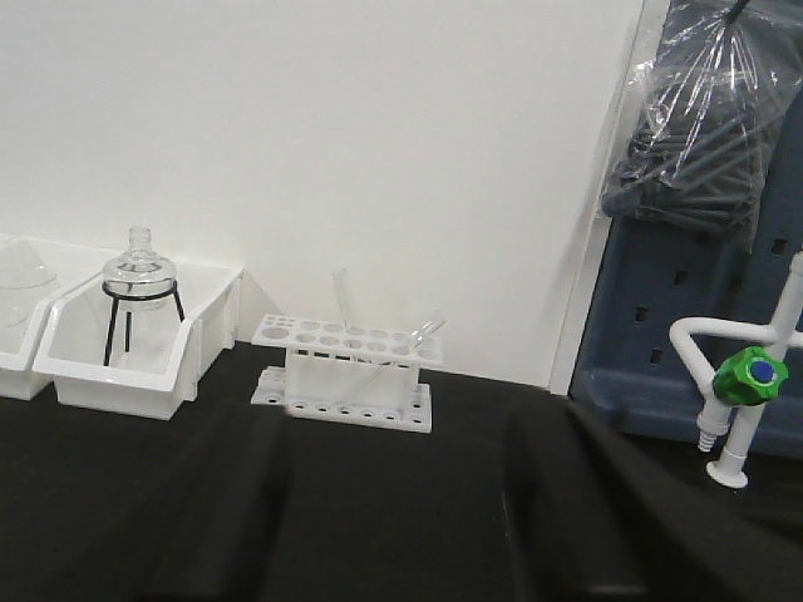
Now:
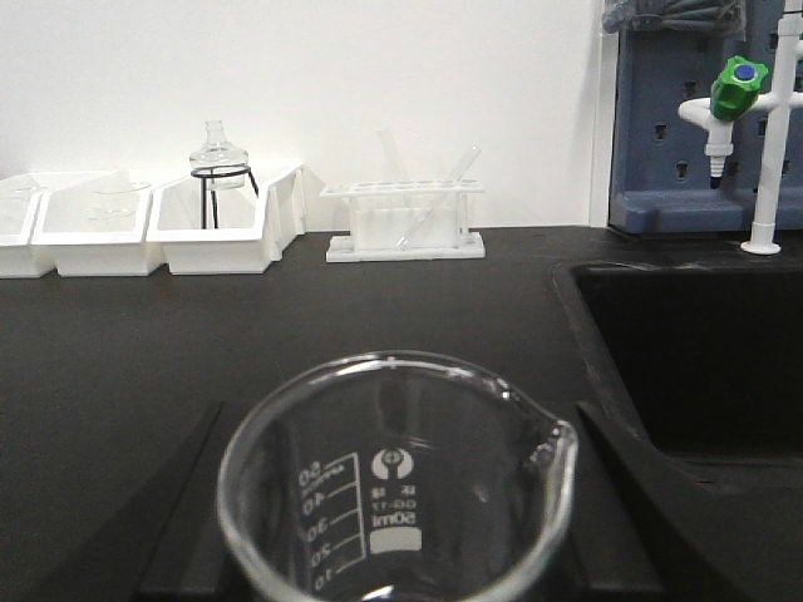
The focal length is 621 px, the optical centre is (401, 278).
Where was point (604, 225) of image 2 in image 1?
[564, 393]
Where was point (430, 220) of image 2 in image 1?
[377, 379]
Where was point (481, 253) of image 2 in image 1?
[427, 427]
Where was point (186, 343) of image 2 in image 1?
[46, 564]
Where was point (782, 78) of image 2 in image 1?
[784, 314]
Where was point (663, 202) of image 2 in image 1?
[631, 392]
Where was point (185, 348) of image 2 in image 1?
[42, 575]
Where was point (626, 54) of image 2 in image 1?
[619, 230]
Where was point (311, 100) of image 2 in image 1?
[264, 205]
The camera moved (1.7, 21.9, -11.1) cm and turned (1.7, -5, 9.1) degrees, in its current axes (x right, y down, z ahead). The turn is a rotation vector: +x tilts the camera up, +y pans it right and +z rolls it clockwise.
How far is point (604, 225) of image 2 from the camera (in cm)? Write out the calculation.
Match in image 1: (564, 393)
Lens distortion: small
Without the rotation = (564, 393) rotated by (-1.7, 5, -9.1) degrees = (643, 383)
Disparity in y = 383 - 225 = 158 px
Pixels from centre = 383 - 278 = 105 px
Depth = (focal length * move down - pixels from centre * move ahead) / disparity = (621 * 21.9 - 105 * (-11.1)) / 158 = (13599.9 - (-1165.5)) / 158 = 14765.4 / 158 = 93.5 cm
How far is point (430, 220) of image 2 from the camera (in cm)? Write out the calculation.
Match in image 1: (377, 379)
Lens distortion: small
Without the rotation = (377, 379) rotated by (-1.7, 5, -9.1) degrees = (449, 396)
Disparity in y = 396 - 220 = 176 px
Pixels from centre = 396 - 278 = 118 px
Depth = (focal length * move down - pixels from centre * move ahead) / disparity = (621 * 21.9 - 118 * (-11.1)) / 176 = (13599.9 - (-1309.8)) / 176 = 14909.7 / 176 = 84.7 cm
